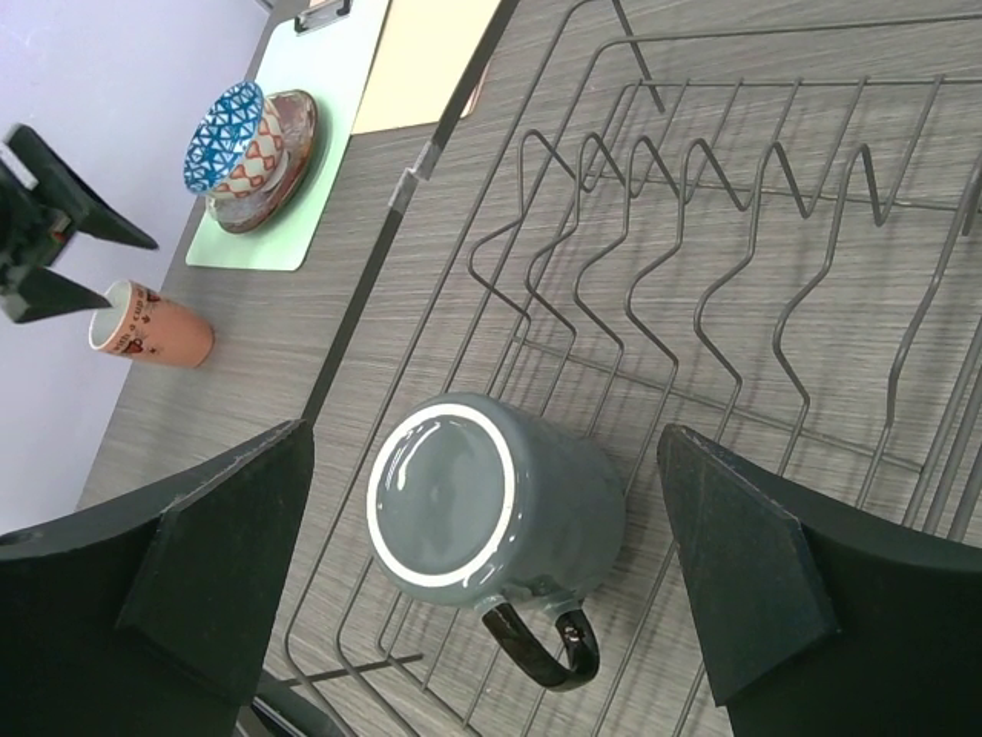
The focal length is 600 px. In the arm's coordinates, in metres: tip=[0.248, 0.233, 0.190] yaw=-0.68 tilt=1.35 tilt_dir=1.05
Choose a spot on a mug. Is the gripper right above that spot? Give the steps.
Mug: at (496, 510)
Spot straight below the gripper: (701, 533)
Error right in the picture: about -0.040 m
Error up in the picture: about -0.003 m
Picture right, in the arm's axes = (cos(yaw), sin(yaw)) = (cos(-0.68), sin(-0.68)) = (0.778, -0.629)
Picture up, in the arm's axes = (-sin(yaw), cos(yaw)) = (0.629, 0.778)
Move = error right * picture right + error up * picture up = -0.040 * (0.778, -0.629) + (-0.003) * (0.629, 0.778) = (-0.033, 0.023) m
Goal = tip + move = (0.248, 0.233) + (-0.033, 0.023) = (0.215, 0.256) m
Length of the move = sqrt((-0.033)^2 + 0.023^2) = 0.040 m
Lined up (within 0.02 m)? 0.040 >= 0.02, so no
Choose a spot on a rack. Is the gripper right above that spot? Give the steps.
Rack: at (731, 257)
Spot straight below the gripper: (701, 533)
Error right in the picture: about 0.036 m
Error up in the picture: about 0.137 m
Picture right, in the arm's axes = (cos(yaw), sin(yaw)) = (cos(-0.68), sin(-0.68)) = (0.778, -0.629)
Picture up, in the arm's axes = (-sin(yaw), cos(yaw)) = (0.629, 0.778)
Move = error right * picture right + error up * picture up = 0.036 * (0.778, -0.629) + 0.137 * (0.629, 0.778) = (0.114, 0.084) m
Goal = tip + move = (0.248, 0.233) + (0.114, 0.084) = (0.362, 0.317) m
Length of the move = sqrt(0.114^2 + 0.084^2) = 0.142 m
Lined up (within 0.02 m)? 0.142 >= 0.02, so no
